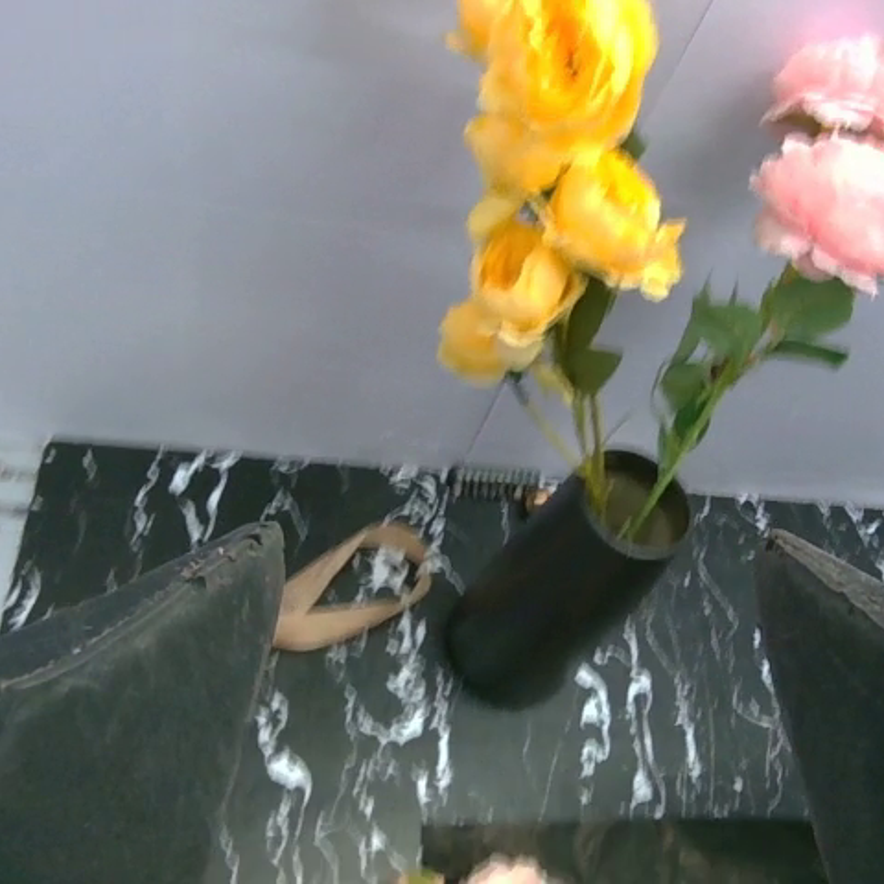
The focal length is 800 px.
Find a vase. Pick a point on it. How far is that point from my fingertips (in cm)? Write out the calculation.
Where the fingertips would meet: at (514, 544), depth ≈ 14.9 cm
Vase: at (566, 581), depth ≈ 44.5 cm
Ahead = object depth - fingertip depth = 44.5 - 14.9 = 29.6 cm
Right of the fingertips ≈ 2.4 cm
Down from the fingertips ≈ 5.6 cm
Straight-line distance = √(ahead² + right² + down²) = √(29.6² + 2.4² + 5.6²) = 30.2 cm
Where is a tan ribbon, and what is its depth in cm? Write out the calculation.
Pixel: (310, 627)
Opposite edges: (326, 554), (367, 628)
Apparent span = √((367 - 326)² + (628 - 554)²) = 85 px
Physical span ≈ 6.2 cm
Distance from the camera = focal length · physical span / apparent span = 800 · 6.2 / 85 = 58.4 cm
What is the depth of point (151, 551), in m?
0.546
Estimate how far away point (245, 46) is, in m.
0.366
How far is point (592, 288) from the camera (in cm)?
33.3
